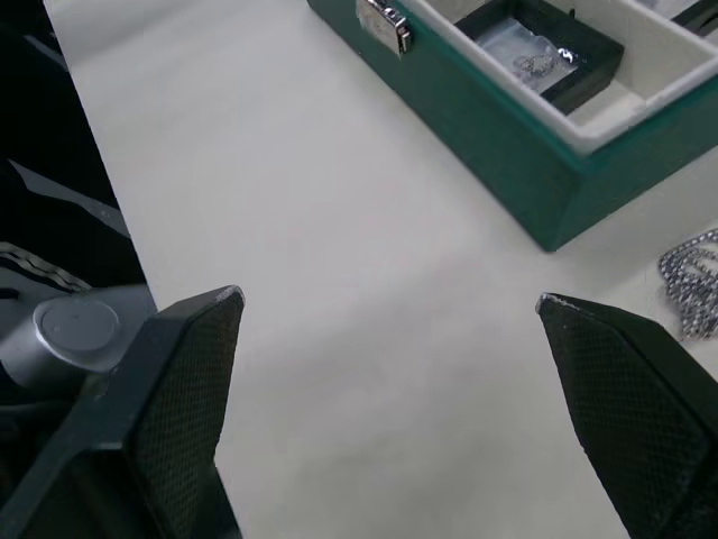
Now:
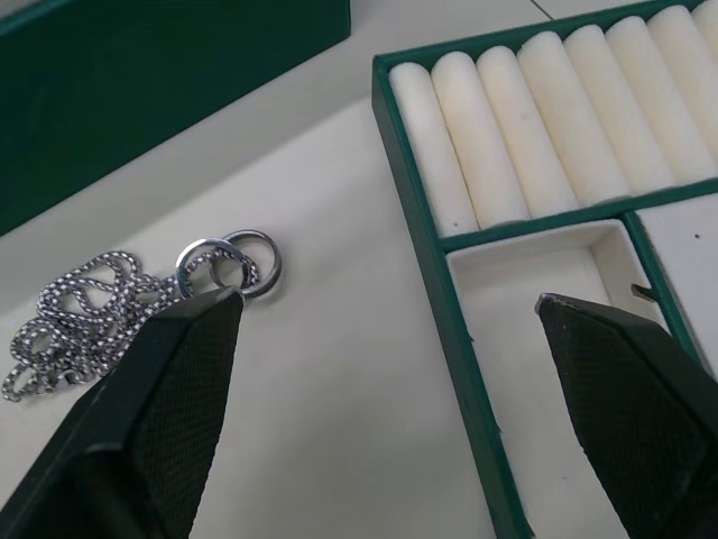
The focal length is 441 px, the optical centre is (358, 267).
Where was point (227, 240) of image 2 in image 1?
out of view
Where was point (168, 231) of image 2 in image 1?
out of view
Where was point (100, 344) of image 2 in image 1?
out of view
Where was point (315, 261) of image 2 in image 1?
out of view
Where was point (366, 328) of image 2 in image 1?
out of view
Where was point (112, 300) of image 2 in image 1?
out of view
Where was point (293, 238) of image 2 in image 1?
out of view
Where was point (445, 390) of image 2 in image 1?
out of view
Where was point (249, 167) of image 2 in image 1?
out of view
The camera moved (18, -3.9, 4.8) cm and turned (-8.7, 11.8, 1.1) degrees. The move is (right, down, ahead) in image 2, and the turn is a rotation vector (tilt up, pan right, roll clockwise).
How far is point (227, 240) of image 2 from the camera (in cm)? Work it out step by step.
In image 1: out of view, so can't triangulate
Depth ≈ 13.6 cm
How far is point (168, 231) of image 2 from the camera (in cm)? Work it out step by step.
In image 1: out of view, so can't triangulate
Depth ≈ 13.9 cm
